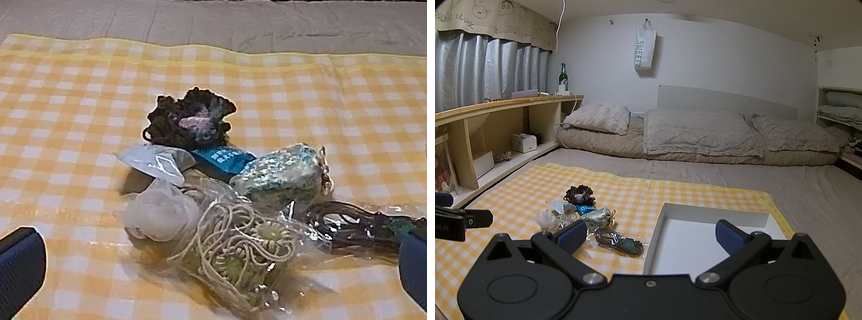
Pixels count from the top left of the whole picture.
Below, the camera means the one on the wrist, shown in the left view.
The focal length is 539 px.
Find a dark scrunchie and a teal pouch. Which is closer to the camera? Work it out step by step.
Dark scrunchie: pixel (190, 119), depth ~ 54.5 cm
Teal pouch: pixel (285, 174), depth ~ 46.6 cm
Depths: 46.6 < 54.5
Answer: teal pouch
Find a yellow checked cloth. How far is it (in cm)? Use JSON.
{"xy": [8, 130], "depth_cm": 55.9}
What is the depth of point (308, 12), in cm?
97.0
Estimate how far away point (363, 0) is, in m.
1.041
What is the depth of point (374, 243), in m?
0.432
